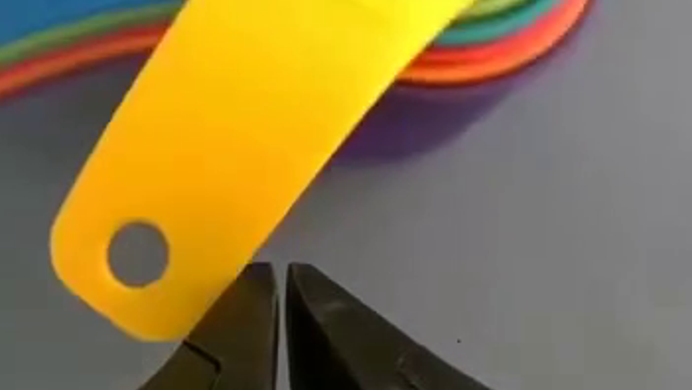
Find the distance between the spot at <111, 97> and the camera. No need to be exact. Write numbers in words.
Seventeen centimetres
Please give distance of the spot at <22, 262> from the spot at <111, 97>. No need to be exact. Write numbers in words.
Five centimetres
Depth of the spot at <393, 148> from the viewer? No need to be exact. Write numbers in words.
Eighteen centimetres
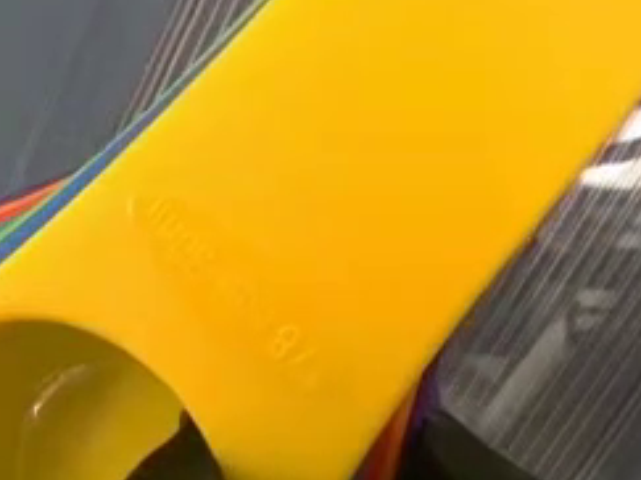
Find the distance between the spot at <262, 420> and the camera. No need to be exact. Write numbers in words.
Eight centimetres
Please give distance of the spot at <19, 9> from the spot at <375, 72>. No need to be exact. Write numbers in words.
Ten centimetres
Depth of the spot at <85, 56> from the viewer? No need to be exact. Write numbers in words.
Sixteen centimetres
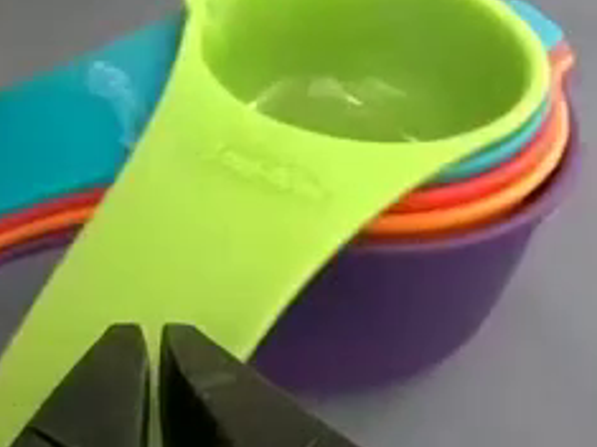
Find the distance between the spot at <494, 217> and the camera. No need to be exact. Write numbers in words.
Fifteen centimetres
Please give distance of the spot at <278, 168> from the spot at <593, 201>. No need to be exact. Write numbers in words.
Thirteen centimetres
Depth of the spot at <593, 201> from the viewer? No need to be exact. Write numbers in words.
Twenty-four centimetres
